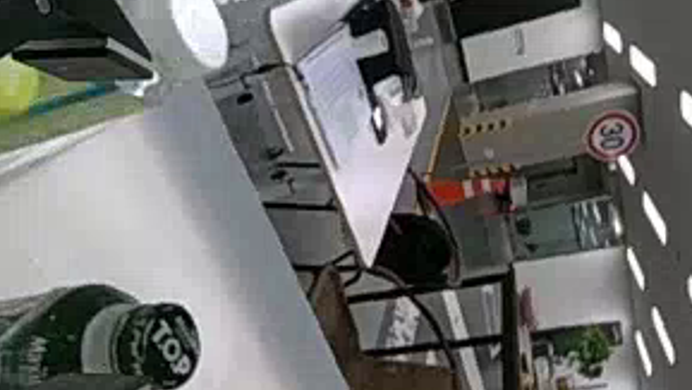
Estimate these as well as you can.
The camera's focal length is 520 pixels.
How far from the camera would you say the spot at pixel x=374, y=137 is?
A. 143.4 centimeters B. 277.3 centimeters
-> A
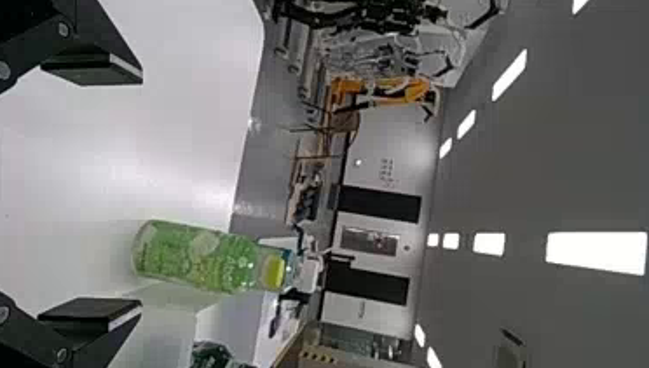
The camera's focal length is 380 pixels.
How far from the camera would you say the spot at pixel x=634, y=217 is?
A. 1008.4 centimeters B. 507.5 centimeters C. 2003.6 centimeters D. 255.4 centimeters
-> D
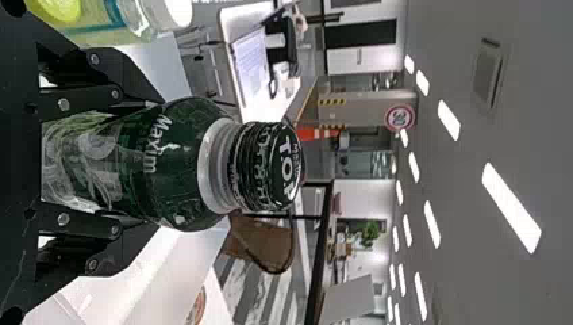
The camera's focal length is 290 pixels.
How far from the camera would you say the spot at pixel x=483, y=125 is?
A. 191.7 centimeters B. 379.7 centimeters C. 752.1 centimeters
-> B
